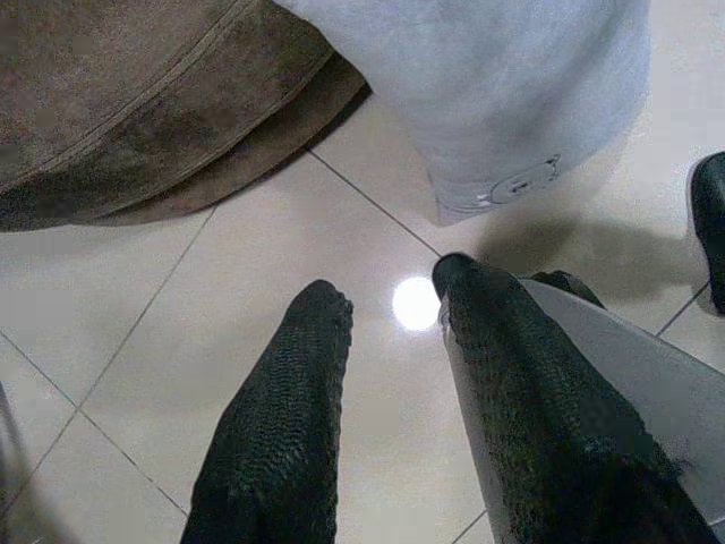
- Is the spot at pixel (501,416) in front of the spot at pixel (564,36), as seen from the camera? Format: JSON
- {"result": true}
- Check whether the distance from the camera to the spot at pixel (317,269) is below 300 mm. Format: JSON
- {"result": false}
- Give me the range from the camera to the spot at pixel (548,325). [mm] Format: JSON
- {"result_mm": 73}
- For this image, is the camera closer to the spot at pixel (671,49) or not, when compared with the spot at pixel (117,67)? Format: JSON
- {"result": false}
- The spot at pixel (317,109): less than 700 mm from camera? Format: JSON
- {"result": true}
